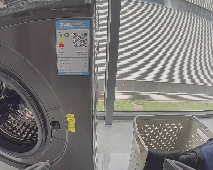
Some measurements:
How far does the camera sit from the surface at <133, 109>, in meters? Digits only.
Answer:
1.165
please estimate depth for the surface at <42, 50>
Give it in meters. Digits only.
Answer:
0.229
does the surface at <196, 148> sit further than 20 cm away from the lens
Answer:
yes
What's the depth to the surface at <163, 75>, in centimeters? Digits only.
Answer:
107.5
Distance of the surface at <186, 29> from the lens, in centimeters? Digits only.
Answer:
92.6
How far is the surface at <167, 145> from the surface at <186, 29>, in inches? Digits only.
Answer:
37.9
